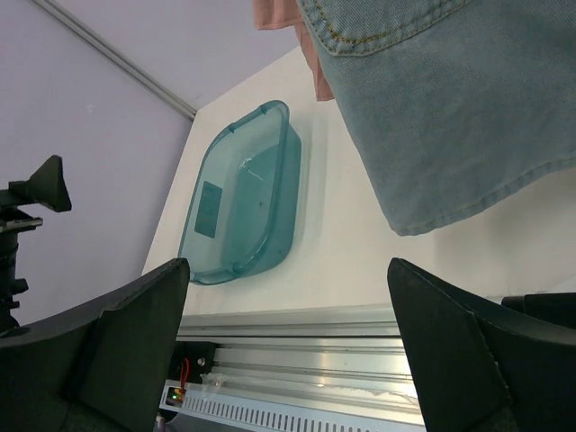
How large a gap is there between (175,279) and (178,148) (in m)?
1.10

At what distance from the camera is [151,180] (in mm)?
1050

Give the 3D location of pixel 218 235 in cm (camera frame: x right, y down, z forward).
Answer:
(-15.5, 3.3, 74.5)

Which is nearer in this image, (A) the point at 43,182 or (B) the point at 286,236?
(A) the point at 43,182

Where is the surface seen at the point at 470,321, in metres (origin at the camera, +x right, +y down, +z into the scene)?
(0.043, 0.024, 0.084)

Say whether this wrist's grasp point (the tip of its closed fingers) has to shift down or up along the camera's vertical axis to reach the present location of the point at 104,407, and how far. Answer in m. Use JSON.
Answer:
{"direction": "down", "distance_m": 0.026}

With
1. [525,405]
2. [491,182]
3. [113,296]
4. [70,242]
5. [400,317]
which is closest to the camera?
[525,405]

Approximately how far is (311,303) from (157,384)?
430mm

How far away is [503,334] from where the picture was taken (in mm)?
73

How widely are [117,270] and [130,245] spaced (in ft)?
0.25

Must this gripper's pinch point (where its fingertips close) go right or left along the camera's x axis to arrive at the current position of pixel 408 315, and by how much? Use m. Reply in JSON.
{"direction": "right", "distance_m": 0.044}

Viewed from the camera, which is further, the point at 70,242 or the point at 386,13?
the point at 70,242

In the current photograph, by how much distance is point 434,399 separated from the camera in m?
0.10

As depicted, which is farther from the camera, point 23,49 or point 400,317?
point 23,49

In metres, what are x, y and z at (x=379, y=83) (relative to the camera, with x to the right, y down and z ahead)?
(0.058, -0.091, 0.233)

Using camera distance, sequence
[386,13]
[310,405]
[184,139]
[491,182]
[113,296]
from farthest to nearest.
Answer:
[184,139] > [310,405] > [491,182] > [386,13] > [113,296]

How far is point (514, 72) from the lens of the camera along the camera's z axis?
0.23 meters

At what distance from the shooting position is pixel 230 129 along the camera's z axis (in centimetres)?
78.5

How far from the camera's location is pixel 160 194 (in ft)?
3.50

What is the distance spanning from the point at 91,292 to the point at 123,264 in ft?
0.35

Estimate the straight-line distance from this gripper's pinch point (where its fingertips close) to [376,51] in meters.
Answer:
0.15

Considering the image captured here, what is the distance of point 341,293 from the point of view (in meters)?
0.51

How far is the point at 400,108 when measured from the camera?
9.69 inches

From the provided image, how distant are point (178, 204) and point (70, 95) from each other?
390mm

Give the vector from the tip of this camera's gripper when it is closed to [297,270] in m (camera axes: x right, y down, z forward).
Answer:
(0.011, 0.064, 0.433)

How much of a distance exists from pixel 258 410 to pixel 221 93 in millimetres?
926

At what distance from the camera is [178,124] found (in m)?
1.17
